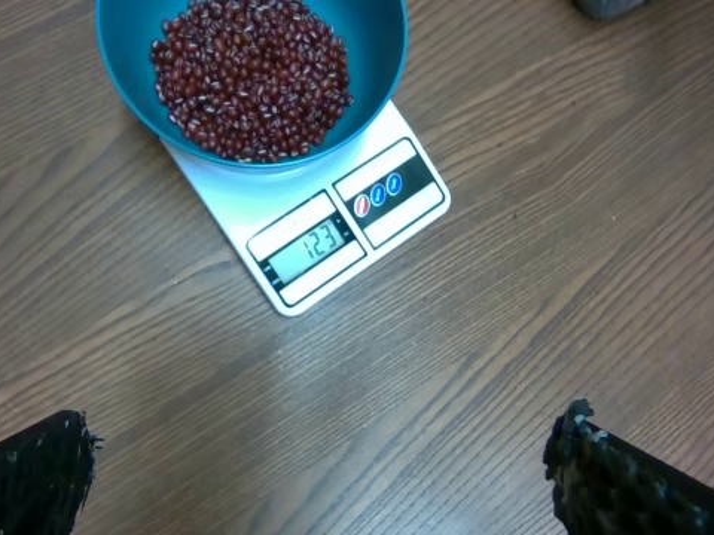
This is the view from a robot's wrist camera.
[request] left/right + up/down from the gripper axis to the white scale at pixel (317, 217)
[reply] It's 7 mm left and 44 mm down in the gripper's frame.
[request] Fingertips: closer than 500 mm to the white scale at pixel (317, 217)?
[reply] yes
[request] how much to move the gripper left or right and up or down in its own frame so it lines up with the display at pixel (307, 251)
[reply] The in-plane displacement from the gripper axis to the display at pixel (307, 251) amounts to 14 mm left and 64 mm down.
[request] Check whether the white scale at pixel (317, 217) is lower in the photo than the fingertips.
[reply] No.
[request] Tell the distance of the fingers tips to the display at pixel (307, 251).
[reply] Looks like 243 mm.
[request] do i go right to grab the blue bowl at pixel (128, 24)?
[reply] no
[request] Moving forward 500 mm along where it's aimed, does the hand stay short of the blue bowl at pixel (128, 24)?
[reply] no
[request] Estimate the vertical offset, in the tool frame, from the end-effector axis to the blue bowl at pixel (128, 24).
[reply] Move 77 mm up.
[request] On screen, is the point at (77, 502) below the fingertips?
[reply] Yes.
